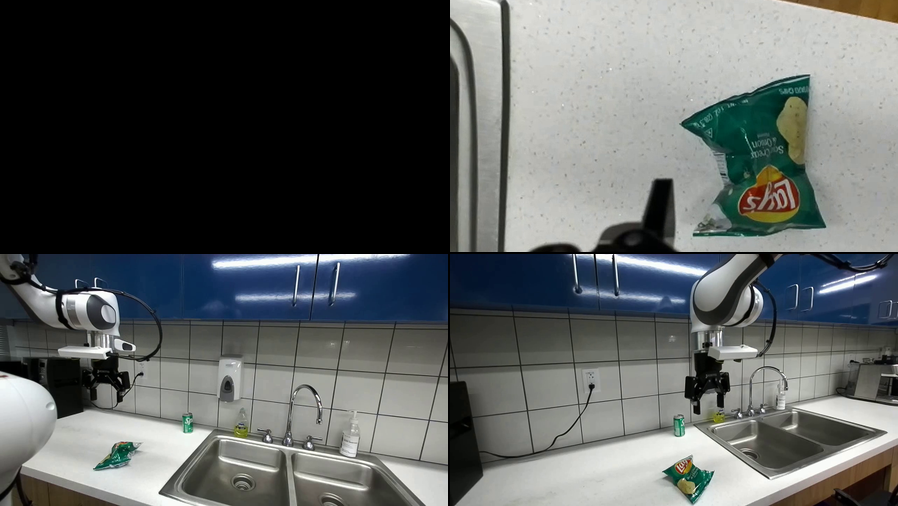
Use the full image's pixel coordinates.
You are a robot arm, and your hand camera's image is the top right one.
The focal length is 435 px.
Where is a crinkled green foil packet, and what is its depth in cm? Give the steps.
Pixel: (762, 157)
Endpoints: (744, 93), (761, 235)
Size in pixels = √((761 - 744)² + (235 - 93)²) = 143 px
Physical size ≈ 13.3 cm
Depth = focal length · physical size / size in pixels = 435 · 13.3 / 143 = 40.5 cm
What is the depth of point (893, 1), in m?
1.21
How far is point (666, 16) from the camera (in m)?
0.40
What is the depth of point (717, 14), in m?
0.40
